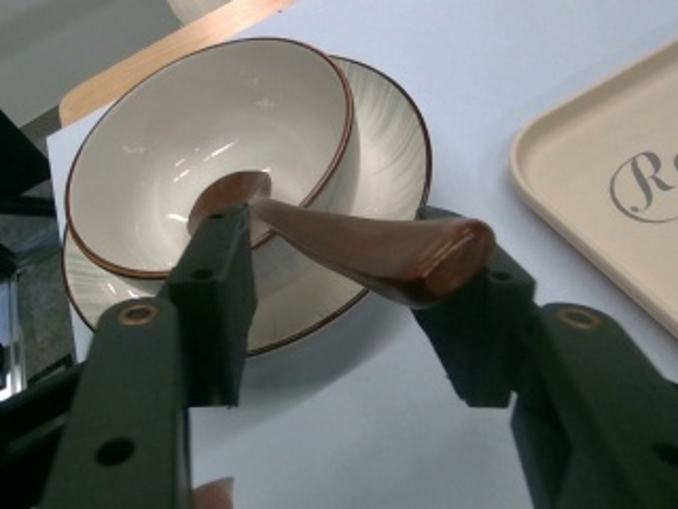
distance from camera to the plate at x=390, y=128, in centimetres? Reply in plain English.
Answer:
Relative to the camera, the plate at x=390, y=128 sits at a depth of 21.9 cm.
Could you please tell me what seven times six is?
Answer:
Seven times six is forty-two.
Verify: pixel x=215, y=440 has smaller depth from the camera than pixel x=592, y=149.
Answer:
Yes
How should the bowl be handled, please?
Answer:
Lift it gently and keep it level, as it may be breakable.
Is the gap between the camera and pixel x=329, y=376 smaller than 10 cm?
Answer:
No
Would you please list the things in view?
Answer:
Spoon, bowl, plate, tray, gripper jaws, white tabletop.
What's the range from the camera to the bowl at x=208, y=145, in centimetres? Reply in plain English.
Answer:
By my estimate, the bowl at x=208, y=145 is 20.6 cm from the camera.
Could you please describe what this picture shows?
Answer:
A gripper's dark jaws are around a brown spoon resting in a pale bowl on a plate, with a beige tray nearby on a white surface.
